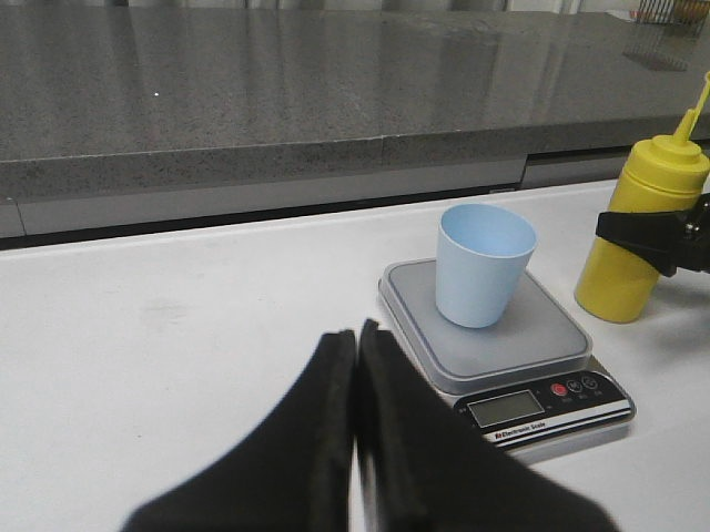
Determine whether the cup is narrower than 3.1 centimetres.
Answer: No.
Find the depth of the cup.
Answer: The photo places the cup at a depth of 45.2 centimetres.
What's the overall length of the cup?
Answer: The maximum extent of the cup is roughly 10.1 centimetres.
Depth to the scale, please.
Answer: The scale has a depth from the camera of 42.3 centimetres.
